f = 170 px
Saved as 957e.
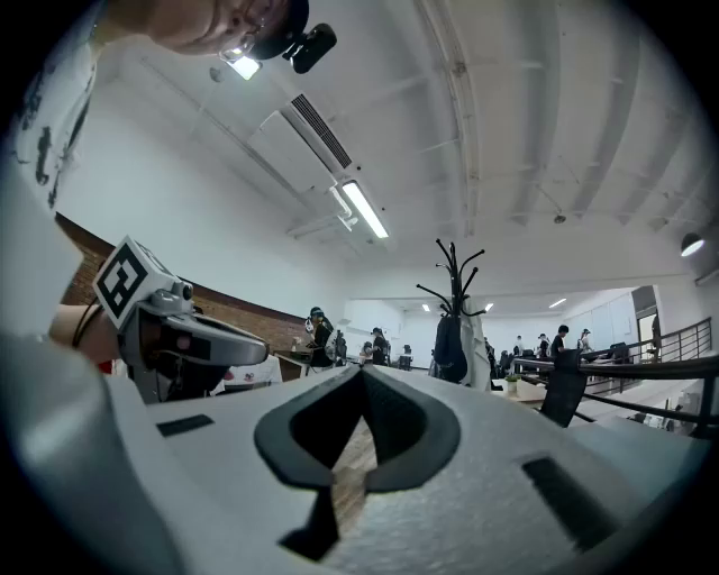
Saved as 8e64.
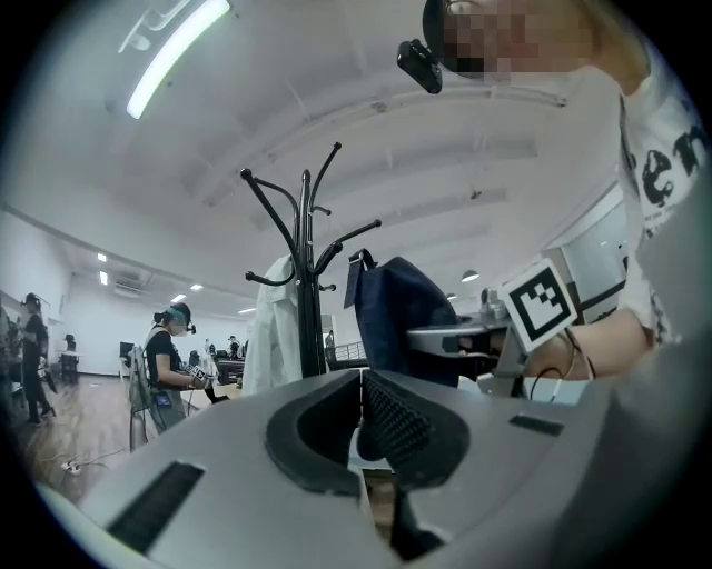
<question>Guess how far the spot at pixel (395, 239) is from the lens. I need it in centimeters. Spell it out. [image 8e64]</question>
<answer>Four hundred thirteen centimetres</answer>
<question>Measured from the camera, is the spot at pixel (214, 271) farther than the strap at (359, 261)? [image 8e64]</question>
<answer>Yes</answer>
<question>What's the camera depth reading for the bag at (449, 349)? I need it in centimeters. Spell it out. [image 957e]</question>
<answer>Sixty-three centimetres</answer>
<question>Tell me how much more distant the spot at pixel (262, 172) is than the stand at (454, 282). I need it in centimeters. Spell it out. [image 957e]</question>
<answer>One hundred twenty-one centimetres</answer>
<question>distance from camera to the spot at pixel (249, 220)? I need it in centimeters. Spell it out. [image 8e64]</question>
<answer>Two hundred seventy-four centimetres</answer>
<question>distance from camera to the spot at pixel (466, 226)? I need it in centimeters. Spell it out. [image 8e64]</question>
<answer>Three hundred fifty-six centimetres</answer>
